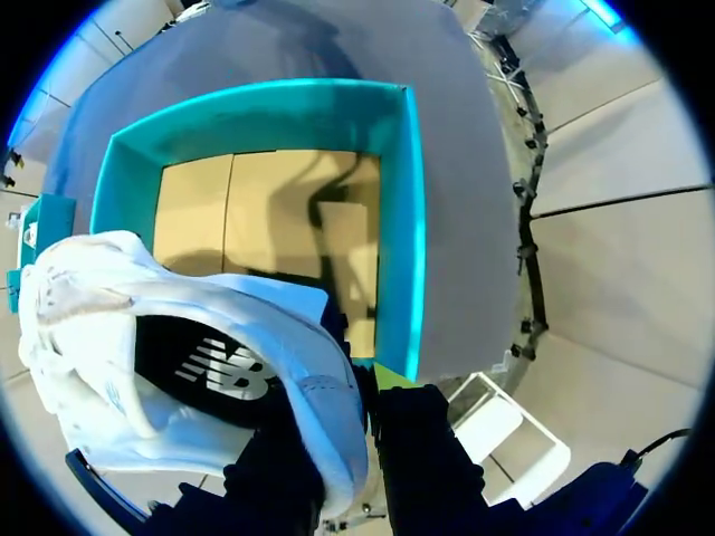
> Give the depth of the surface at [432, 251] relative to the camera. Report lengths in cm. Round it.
It's about 32cm away.
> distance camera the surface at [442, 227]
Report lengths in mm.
I'd say 316mm.
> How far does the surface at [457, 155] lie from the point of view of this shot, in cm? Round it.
Roughly 31cm from the viewpoint.
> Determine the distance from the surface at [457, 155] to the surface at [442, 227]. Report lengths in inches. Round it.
About 5in.
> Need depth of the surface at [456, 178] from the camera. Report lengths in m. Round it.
0.31m.
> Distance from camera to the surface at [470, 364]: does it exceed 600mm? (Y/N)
N.
